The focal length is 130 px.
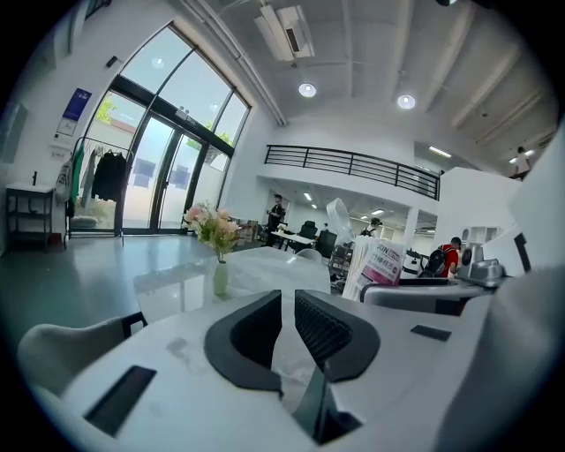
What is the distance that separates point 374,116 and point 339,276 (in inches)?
205.44

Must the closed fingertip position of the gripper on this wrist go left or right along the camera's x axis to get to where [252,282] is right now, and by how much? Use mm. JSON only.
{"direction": "left", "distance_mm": 162}

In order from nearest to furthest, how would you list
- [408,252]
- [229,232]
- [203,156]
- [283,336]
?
1. [283,336]
2. [229,232]
3. [408,252]
4. [203,156]

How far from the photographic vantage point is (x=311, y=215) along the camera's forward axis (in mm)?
6728

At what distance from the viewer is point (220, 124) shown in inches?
113.80

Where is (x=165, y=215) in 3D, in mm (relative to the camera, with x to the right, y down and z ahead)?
(-2626, -216, 2342)

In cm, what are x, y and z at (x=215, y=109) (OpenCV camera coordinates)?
(-179.0, -298.2, 255.4)

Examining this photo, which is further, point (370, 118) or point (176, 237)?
point (370, 118)

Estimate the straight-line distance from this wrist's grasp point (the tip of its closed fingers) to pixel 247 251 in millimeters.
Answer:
952

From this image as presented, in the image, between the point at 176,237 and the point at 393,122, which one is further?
the point at 393,122

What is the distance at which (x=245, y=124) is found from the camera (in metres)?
3.56

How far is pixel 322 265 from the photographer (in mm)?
1142

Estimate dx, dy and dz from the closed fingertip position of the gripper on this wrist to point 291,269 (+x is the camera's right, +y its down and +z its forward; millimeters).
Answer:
(33, 239, 751)

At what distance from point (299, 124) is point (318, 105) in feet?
3.34

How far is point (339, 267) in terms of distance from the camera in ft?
12.37

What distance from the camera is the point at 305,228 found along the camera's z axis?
3.66 m

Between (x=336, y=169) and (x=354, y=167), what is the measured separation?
555 mm

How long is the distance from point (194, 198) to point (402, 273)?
17.334 ft

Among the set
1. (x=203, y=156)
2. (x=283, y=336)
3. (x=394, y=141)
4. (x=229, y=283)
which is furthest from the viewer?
(x=394, y=141)

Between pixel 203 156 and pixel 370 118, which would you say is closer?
pixel 203 156

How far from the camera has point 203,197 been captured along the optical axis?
318.3 cm

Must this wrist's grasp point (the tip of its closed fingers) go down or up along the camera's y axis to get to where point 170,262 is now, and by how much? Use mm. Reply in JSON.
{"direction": "down", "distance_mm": 493}

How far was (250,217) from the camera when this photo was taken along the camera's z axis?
4.89 metres

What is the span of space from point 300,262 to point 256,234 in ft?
12.51

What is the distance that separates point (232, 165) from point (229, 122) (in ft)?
4.35

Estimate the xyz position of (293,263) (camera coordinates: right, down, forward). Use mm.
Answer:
(61, 288, 991)

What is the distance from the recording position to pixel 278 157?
14.919ft
